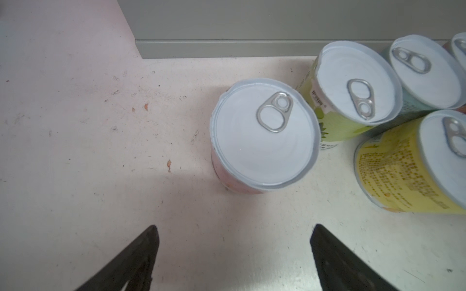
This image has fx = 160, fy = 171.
**the move, not forward, that aims the claw at the pink-labelled can (mm)?**
right 20 millimeters; up 43 millimeters

**Determine the axial distance between the fingertips and the pink-labelled can. (Unit: mm)**
around 37 millimeters

